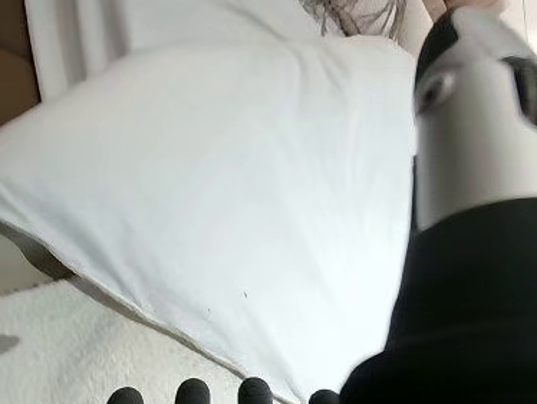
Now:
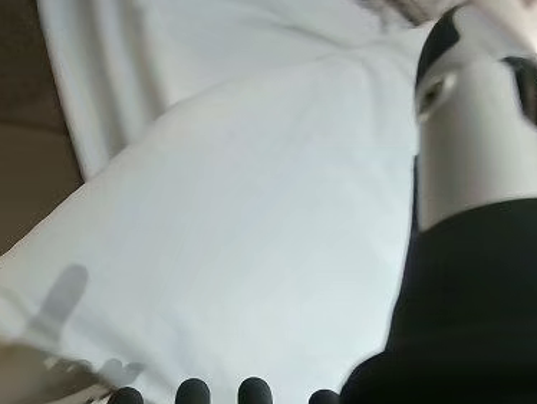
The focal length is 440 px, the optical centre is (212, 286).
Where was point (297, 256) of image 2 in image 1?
[223, 189]
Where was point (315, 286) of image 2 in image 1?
[233, 214]
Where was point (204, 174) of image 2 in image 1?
[158, 110]
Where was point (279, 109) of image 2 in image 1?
[225, 73]
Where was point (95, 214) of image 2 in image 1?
[62, 123]
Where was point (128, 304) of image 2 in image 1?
[83, 200]
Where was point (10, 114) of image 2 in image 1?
out of view
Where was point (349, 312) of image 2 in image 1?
[256, 239]
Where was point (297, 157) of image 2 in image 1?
[234, 113]
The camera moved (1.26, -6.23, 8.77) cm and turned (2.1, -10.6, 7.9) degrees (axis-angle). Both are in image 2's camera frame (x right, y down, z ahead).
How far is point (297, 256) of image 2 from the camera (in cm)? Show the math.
In image 1: (223, 189)
Lens distortion: small
Corrected for the turn = (223, 189) rotated by (-2.1, 10.6, -7.9) degrees = (292, 198)
Disparity in y = 198 - 256 = -58 px
Pixels from centre = 198 - 286 = -88 px
Depth = (focal length * move down - pixels from centre * move ahead) / disparity = (440 * (-6.23) - (-88) * 8.77) / (-58) = (-2741.2 - (-771.76)) / (-58) = -1969.44 / (-58) = 34.0 cm
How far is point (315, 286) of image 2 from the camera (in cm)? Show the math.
In image 1: (233, 214)
Lens distortion: small
Corrected for the turn = (233, 214) rotated by (-2.1, 10.6, -7.9) degrees = (306, 221)
Disparity in y = 221 - 286 = -65 px
Pixels from centre = 221 - 286 = -65 px
Depth = (focal length * move down - pixels from centre * move ahead) / disparity = (440 * (-6.23) - (-65) * 8.77) / (-65) = (-2741.2 - (-570.05)) / (-65) = -2171.15 / (-65) = 33.4 cm
